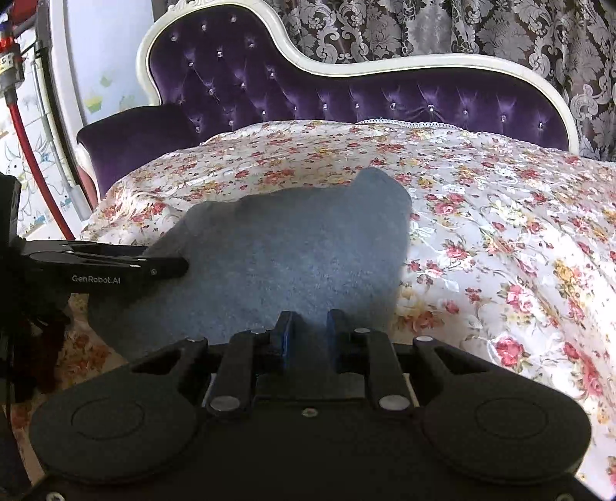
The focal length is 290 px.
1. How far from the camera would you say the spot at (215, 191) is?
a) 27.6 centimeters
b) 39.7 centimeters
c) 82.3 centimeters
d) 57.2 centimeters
b
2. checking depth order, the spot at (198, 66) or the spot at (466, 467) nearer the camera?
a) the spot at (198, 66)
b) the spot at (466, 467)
b
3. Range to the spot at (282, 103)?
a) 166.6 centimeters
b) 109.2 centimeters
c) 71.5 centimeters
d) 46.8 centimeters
c
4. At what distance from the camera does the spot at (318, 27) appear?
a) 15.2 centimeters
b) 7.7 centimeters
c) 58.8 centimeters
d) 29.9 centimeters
c
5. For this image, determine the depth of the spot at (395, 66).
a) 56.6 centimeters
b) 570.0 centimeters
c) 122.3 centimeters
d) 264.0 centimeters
a
